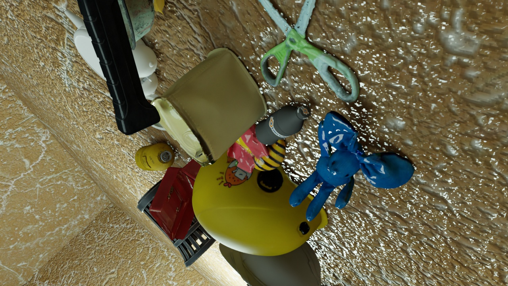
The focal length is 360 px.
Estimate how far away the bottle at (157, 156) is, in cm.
93.0
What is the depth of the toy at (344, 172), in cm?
42.6
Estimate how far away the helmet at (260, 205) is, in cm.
63.0
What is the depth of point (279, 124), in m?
0.443
